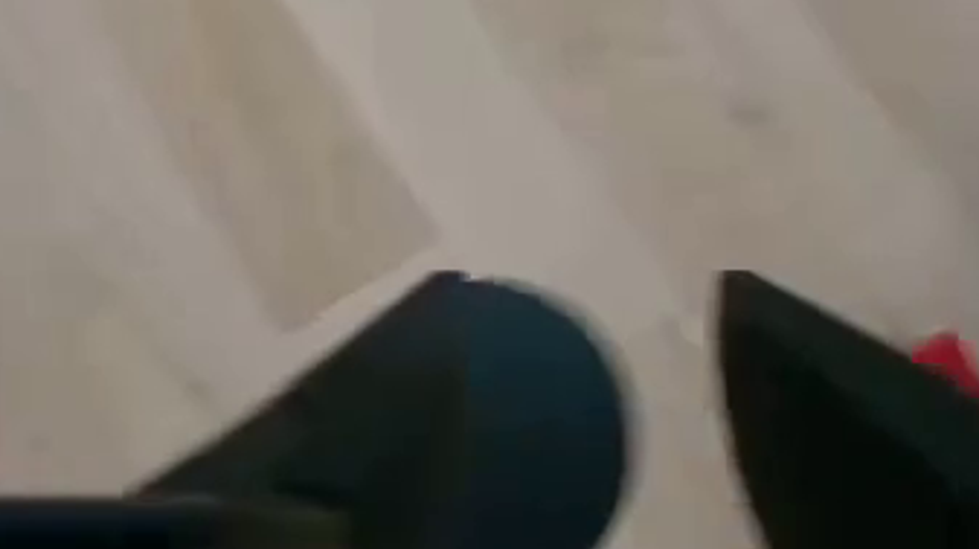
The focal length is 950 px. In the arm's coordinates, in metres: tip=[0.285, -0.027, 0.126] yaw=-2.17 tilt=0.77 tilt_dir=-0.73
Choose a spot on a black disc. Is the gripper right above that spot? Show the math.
Black disc: pixel (538, 434)
Spot straight below the gripper: (543, 357)
Error right in the picture ≈ -0.001 m
Error up in the picture ≈ -0.011 m
Picture right, in the arm's axes = (cos(yaw), sin(yaw)) = (cos(-2.17), sin(-2.17)) = (-0.564, -0.826)
Picture up, in the arm's axes = (-sin(yaw), cos(yaw)) = (0.826, -0.564)
Move = error right × picture right + error up × picture up = -0.001 × (-0.564, -0.826) + (-0.011) × (0.826, -0.564) = (-0.009, 0.007) m
Target = tip + move = (0.285, -0.027) + (-0.009, 0.007) = (0.276, -0.020) m
Length of the move = √((-0.009)² + 0.007²) = 0.011 m
Lined up (within 0.02 m)? 0.011 < 0.02, so yes
